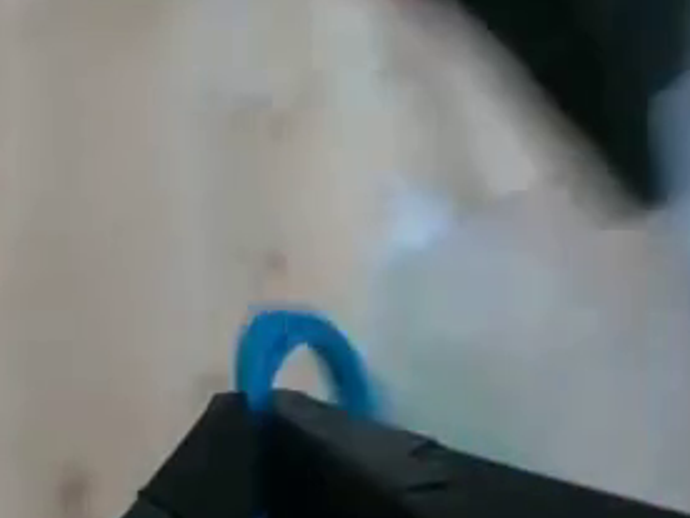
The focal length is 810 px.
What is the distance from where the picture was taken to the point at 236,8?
451 mm

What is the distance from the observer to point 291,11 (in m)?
0.478

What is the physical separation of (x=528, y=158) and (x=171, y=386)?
30.9cm

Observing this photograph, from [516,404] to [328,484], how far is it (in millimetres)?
352

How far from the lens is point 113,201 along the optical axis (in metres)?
0.337

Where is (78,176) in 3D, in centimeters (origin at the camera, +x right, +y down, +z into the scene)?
(-11.3, -3.5, 33.2)

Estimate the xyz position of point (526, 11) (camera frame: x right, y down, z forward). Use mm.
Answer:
(36, -51, 180)

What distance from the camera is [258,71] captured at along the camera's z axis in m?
0.434

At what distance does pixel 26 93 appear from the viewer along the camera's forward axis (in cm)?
33.8

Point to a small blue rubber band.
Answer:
(298, 366)

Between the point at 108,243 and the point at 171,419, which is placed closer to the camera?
the point at 171,419

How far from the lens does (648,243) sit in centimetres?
56.3

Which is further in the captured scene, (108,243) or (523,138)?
(523,138)

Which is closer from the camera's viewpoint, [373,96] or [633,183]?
[633,183]

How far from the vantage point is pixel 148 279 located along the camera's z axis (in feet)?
1.073

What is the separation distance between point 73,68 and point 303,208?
0.128 metres

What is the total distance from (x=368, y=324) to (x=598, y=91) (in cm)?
22.3

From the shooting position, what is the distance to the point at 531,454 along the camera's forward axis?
0.403 meters
